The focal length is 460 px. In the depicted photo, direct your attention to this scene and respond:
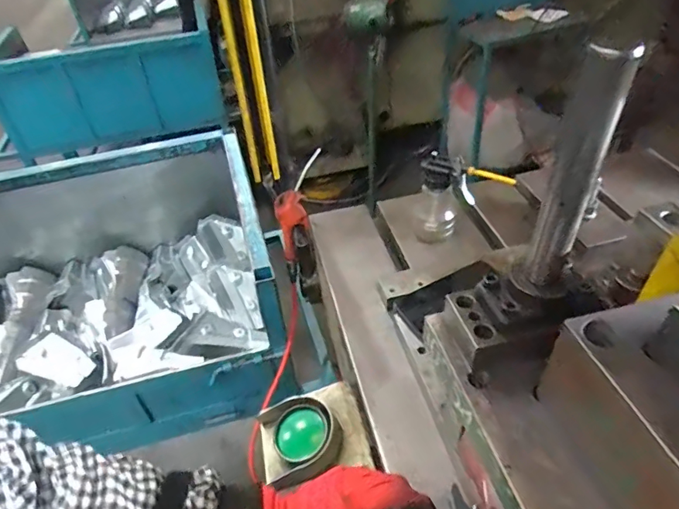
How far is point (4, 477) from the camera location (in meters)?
0.278

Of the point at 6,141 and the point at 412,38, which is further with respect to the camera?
the point at 412,38

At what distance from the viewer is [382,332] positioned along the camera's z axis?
680 millimetres

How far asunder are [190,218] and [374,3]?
1.182m

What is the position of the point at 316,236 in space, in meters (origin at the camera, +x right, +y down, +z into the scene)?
(-0.043, -0.034, 0.849)

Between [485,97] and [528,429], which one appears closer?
[528,429]

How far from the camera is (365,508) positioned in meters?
0.355

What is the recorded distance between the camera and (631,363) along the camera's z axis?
1.132 feet

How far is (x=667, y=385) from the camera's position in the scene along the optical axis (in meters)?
0.324

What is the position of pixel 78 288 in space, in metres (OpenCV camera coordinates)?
(-0.747, 0.098, 1.283)

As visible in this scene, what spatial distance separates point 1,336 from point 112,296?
286 mm

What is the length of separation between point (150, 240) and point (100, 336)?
19.32 inches

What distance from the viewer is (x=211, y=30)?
2.264 meters

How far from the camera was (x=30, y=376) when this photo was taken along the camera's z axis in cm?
102.4

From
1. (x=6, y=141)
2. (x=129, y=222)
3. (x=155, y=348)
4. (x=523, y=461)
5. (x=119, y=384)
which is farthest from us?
(x=6, y=141)

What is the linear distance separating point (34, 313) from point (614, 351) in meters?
1.358

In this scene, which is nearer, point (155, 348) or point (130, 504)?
point (130, 504)

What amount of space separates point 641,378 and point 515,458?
12.5 cm

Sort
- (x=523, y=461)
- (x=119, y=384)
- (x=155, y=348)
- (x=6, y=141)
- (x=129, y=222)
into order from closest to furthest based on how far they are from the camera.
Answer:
(x=523, y=461), (x=119, y=384), (x=155, y=348), (x=129, y=222), (x=6, y=141)

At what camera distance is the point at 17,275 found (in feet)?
4.345

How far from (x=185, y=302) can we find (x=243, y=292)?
0.172m

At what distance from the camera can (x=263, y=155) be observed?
89.8cm

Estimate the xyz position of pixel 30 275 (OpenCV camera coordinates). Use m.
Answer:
(-0.925, 0.064, 1.338)
